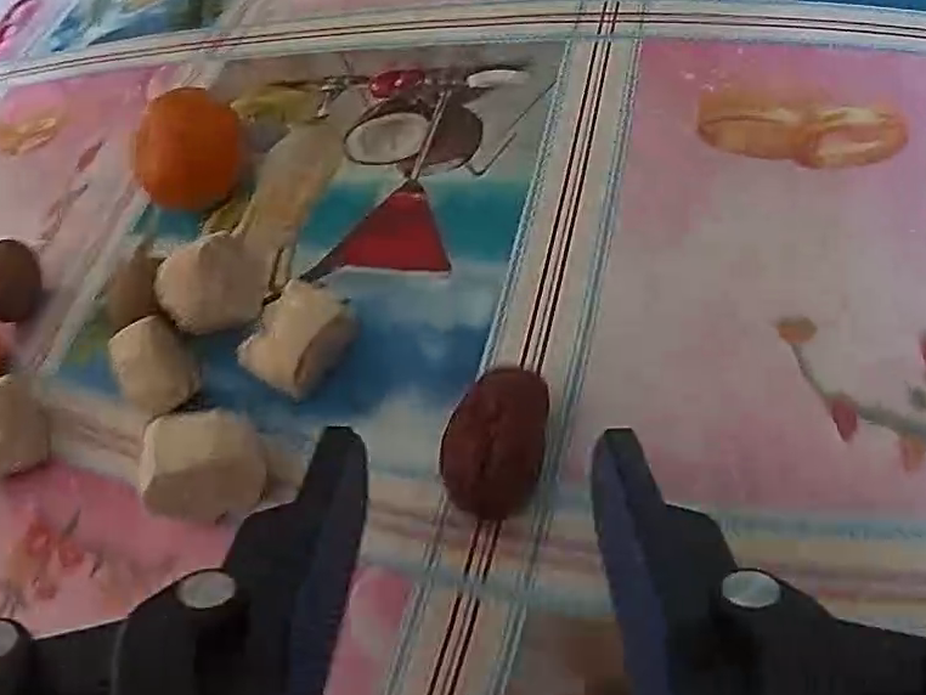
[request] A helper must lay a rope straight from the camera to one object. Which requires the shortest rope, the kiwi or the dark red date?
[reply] The dark red date
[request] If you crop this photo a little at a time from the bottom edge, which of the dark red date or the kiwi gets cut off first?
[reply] The dark red date
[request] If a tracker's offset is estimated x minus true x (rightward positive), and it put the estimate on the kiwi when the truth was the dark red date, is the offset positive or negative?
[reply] Negative
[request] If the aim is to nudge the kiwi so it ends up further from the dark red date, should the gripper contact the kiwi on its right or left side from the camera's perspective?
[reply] Right
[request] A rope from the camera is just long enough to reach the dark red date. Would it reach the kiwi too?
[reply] No
